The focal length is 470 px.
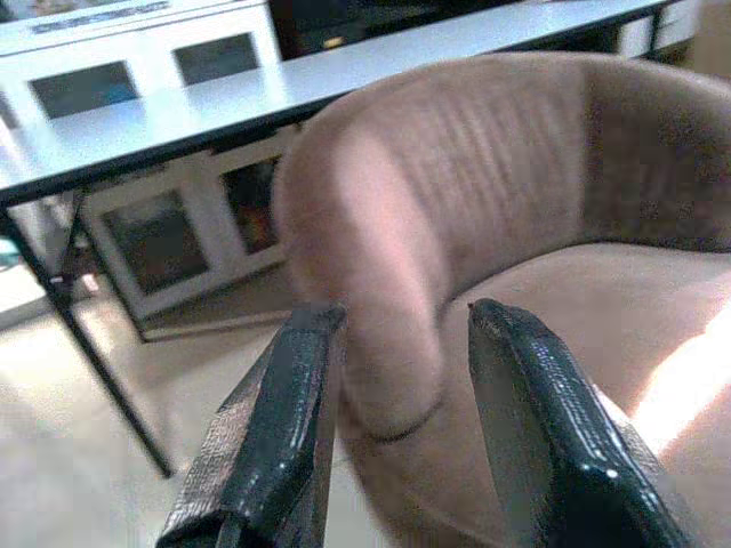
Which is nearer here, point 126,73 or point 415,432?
point 415,432

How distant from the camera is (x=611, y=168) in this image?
0.835m

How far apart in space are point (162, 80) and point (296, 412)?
143.7cm

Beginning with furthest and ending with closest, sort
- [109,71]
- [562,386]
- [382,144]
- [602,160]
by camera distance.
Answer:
1. [109,71]
2. [602,160]
3. [382,144]
4. [562,386]

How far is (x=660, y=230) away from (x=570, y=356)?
0.920 metres

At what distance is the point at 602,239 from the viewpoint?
890 millimetres

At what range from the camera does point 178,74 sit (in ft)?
4.183

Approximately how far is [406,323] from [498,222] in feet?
1.189

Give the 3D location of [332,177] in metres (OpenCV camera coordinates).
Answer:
(-0.049, -0.127, 0.602)

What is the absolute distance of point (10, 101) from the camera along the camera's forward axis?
1143 mm

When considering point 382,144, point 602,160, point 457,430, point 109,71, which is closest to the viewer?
point 457,430

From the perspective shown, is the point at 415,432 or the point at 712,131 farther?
the point at 712,131

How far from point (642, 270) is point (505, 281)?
0.224 meters

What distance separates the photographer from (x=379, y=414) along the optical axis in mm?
553

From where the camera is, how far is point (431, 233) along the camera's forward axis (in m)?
0.735

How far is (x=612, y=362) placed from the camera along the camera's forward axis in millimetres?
589

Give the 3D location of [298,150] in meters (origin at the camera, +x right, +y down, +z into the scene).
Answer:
(-0.102, -0.179, 0.660)

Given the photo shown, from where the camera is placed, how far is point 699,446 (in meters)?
0.491

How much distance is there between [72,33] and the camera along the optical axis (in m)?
1.144

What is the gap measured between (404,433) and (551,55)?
0.733 m

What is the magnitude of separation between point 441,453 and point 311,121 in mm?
512

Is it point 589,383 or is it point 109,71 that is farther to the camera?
point 109,71

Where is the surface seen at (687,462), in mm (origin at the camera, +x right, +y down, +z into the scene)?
(327, 193, 482)
